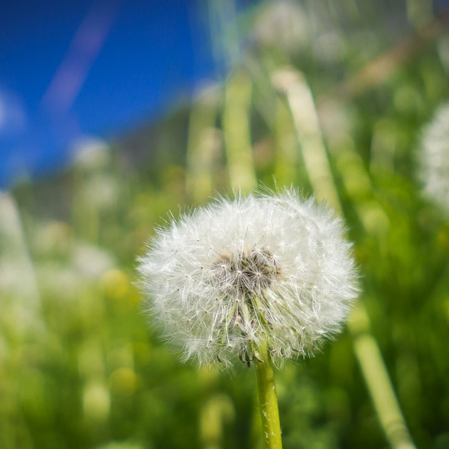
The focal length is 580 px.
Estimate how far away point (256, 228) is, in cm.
12.2
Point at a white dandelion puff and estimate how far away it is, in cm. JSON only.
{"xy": [250, 278], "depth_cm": 11.9}
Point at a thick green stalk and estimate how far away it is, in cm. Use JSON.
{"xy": [363, 323], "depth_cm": 18.4}
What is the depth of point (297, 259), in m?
0.120
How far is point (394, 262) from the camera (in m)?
0.218
